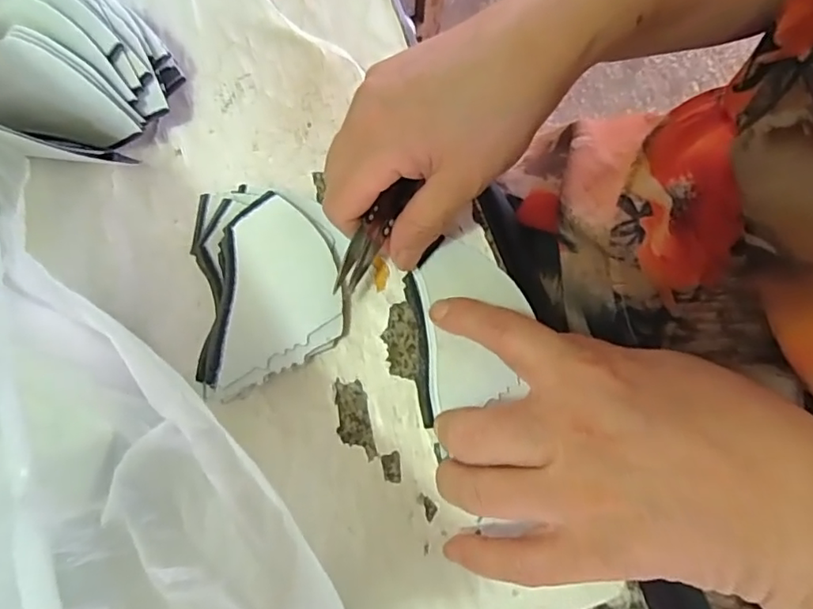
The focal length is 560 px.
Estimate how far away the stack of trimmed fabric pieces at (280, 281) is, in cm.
28.9
